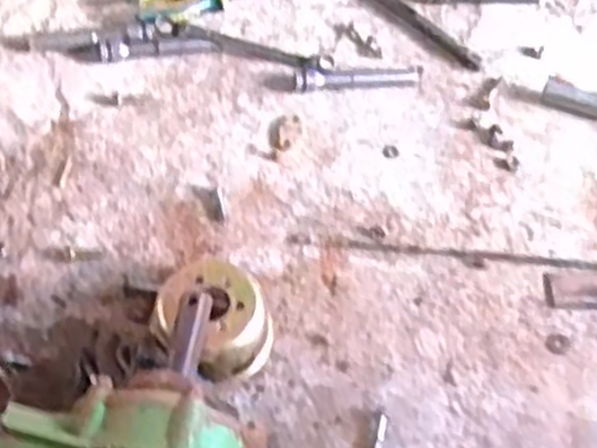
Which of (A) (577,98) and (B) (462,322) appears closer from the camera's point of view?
(B) (462,322)

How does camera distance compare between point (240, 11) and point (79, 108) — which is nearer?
point (79, 108)

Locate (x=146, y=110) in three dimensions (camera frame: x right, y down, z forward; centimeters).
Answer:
(-15.9, -11.9, 84.1)

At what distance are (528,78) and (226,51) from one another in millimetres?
335

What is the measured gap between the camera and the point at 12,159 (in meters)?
0.797

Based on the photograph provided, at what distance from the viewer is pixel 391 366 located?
0.711m

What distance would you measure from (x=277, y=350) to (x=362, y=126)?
0.868 ft

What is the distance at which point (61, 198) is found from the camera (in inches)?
30.54

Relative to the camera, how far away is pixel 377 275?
75.9 centimetres

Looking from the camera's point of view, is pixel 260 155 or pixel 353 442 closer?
pixel 353 442

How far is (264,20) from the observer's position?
3.018ft

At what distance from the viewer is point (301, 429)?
0.680 m

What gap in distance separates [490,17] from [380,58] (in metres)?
0.151

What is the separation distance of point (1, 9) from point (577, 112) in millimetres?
647

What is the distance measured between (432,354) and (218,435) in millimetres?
243

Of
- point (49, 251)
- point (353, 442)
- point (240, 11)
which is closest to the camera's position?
point (353, 442)

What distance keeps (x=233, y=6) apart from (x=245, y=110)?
14.9 cm

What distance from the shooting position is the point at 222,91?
0.864 meters

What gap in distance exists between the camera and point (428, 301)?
2.456ft

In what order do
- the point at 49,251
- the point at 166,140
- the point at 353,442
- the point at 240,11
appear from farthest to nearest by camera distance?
the point at 240,11 → the point at 166,140 → the point at 49,251 → the point at 353,442

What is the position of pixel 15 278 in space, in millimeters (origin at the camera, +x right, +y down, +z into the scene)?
(-252, 48, 723)

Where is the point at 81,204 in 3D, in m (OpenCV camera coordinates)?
(-0.206, -0.018, 0.773)

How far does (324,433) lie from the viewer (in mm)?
678
